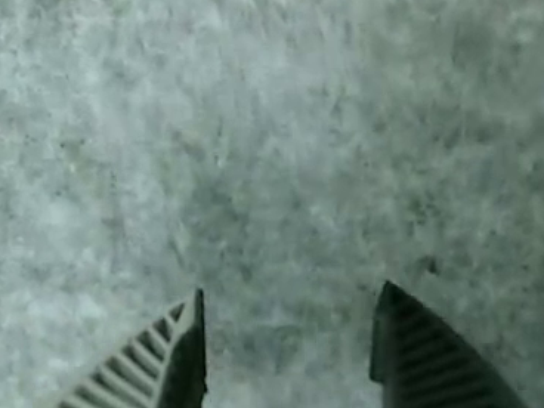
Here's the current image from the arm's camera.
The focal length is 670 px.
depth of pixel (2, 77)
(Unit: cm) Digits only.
12.5

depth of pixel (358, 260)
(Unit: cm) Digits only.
12.8

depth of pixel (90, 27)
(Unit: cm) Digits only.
12.4

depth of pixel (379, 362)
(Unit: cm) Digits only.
11.4

